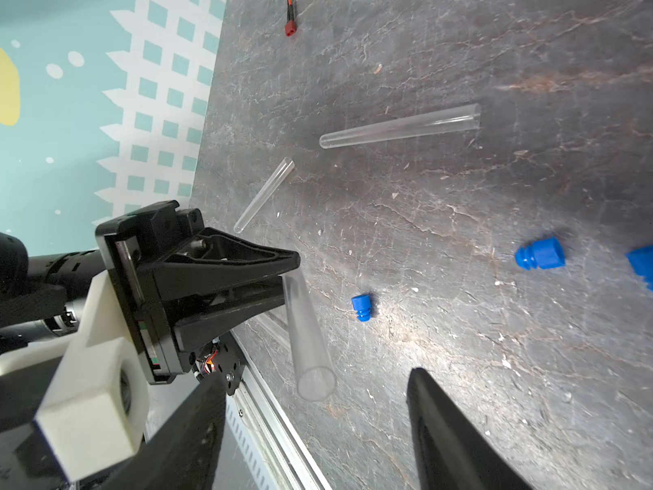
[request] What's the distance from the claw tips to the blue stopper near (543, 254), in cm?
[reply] 14.9 centimeters in a straight line.
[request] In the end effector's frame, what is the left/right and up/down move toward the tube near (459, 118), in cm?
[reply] Move 10.3 centimeters right and 7.2 centimeters up.
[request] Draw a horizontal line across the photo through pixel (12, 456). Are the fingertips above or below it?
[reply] In the photo, the fingertips are above pixel (12, 456).
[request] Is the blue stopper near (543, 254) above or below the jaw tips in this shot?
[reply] In the shot, the blue stopper near (543, 254) is above the jaw tips.
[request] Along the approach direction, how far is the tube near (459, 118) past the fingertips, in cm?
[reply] Approximately 14.9 centimeters.
